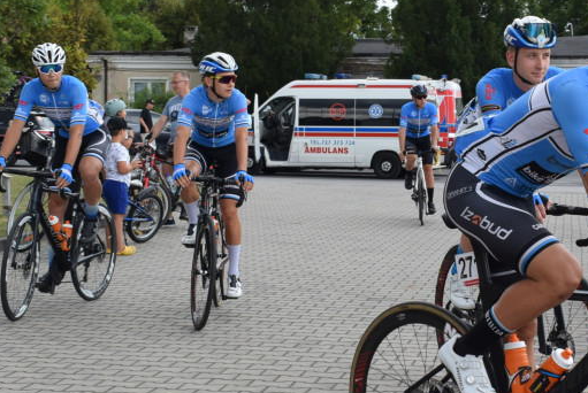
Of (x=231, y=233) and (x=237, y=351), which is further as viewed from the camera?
(x=231, y=233)

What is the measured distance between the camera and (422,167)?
54.3 ft

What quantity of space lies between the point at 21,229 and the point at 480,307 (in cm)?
507

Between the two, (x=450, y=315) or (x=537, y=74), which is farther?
(x=537, y=74)

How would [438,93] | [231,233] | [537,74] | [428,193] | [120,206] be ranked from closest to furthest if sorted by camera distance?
[537,74] → [231,233] → [120,206] → [428,193] → [438,93]

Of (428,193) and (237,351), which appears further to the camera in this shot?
(428,193)

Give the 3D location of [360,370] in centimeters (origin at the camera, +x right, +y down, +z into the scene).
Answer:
(27, 72, 457)

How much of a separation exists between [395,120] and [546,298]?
26.7 metres

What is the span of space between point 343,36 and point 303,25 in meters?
2.91

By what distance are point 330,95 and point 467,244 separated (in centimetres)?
2476

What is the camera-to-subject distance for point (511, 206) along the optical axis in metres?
3.99

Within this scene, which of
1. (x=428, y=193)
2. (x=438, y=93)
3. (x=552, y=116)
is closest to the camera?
(x=552, y=116)

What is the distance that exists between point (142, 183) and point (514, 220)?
10828 mm

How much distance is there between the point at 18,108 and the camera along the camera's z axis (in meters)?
9.06

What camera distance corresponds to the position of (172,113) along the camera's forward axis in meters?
15.6

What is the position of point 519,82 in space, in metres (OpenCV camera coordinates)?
(1.28, -0.65, 6.28)

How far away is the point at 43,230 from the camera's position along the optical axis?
8.89 m

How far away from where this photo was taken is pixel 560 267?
11.9 feet

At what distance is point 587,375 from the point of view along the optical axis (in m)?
3.66

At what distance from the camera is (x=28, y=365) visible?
23.0 ft

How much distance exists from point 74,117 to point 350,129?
71.3 ft

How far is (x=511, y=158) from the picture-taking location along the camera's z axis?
4005 mm

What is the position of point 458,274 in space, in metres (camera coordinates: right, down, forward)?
(0.81, 0.38, 5.41)
